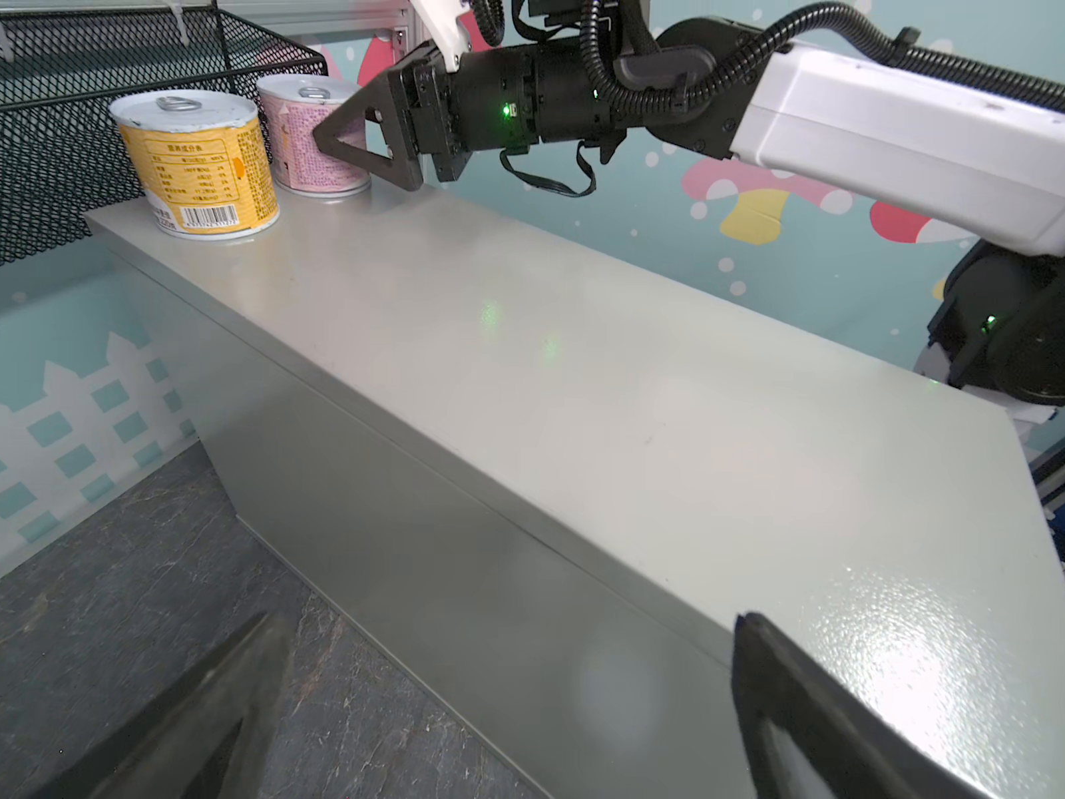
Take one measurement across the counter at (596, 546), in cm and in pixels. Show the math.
Real size: about 37.2 cm
Edge pixels: (514, 761), (695, 290)
Size in pixels = sqrt((695 - 514)^2 + (761 - 290)^2) = 505 px
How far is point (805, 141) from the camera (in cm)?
23.9
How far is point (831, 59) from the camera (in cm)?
22.6
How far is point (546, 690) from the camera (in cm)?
26.0
